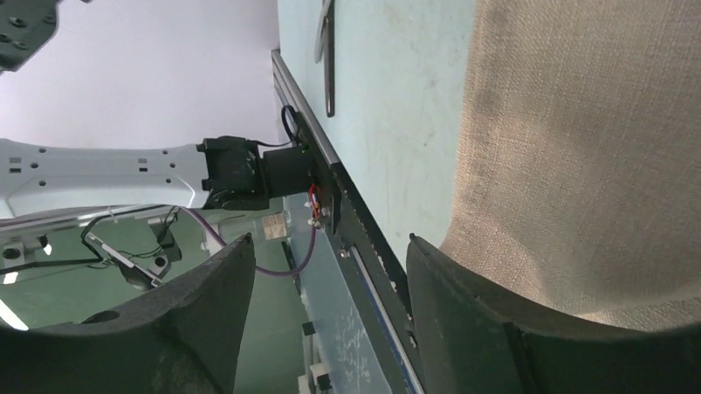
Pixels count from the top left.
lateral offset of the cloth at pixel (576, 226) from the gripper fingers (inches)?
It's 3.4 in right.
